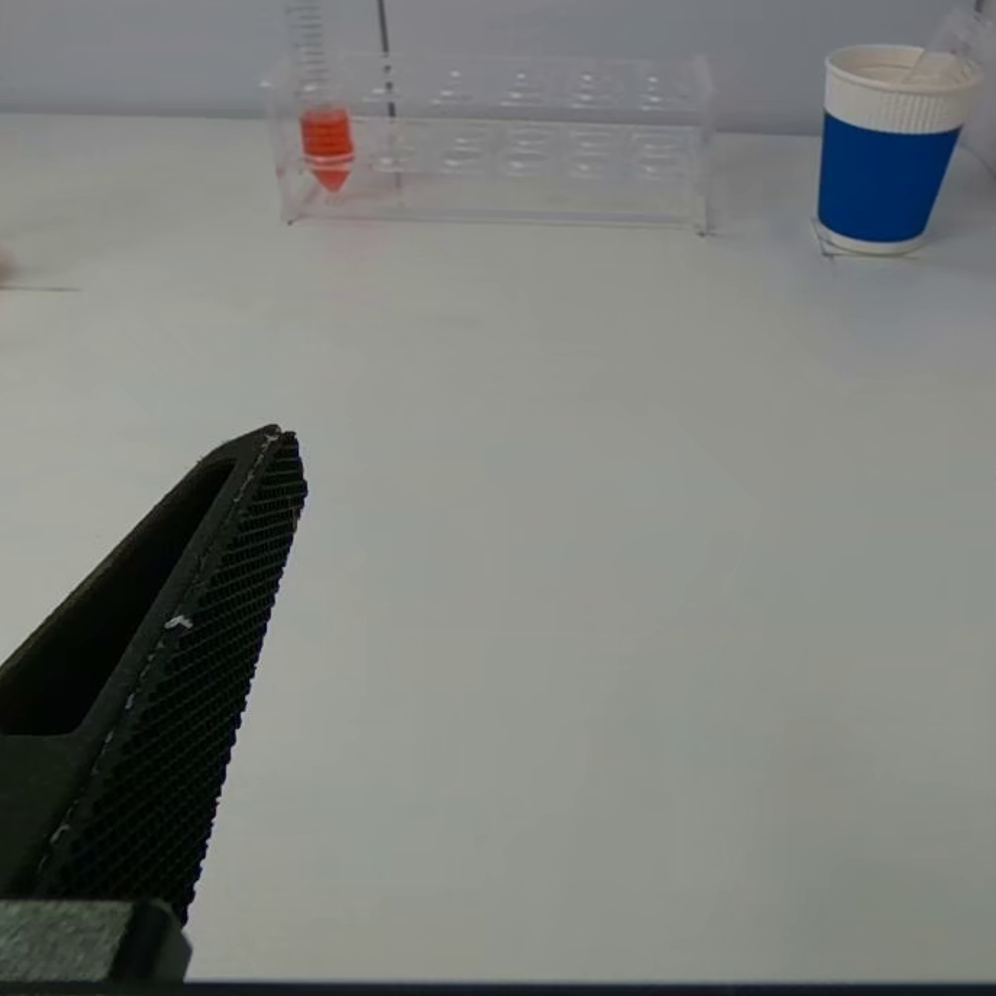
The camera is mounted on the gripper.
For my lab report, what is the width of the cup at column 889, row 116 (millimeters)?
63 mm.
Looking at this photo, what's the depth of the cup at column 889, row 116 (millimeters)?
454 mm.
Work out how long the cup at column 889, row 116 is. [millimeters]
109 mm.
